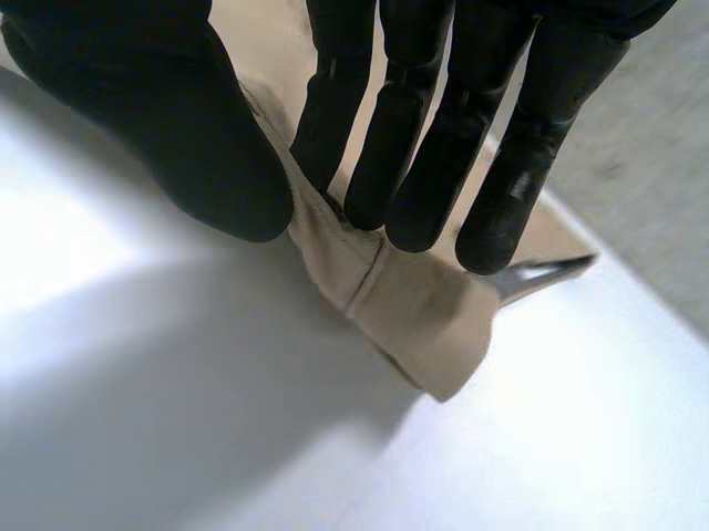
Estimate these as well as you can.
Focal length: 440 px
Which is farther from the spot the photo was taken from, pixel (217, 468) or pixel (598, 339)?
The more distant is pixel (598, 339).
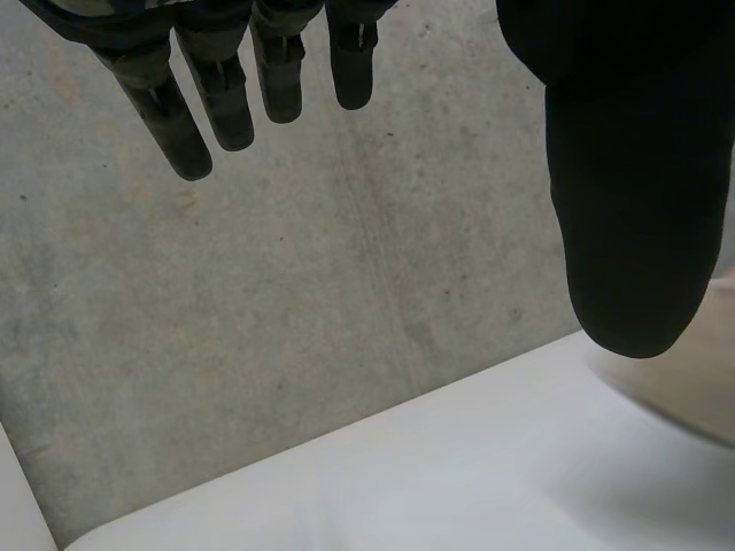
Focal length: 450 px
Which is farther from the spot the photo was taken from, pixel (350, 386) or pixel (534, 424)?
The more distant is pixel (350, 386).
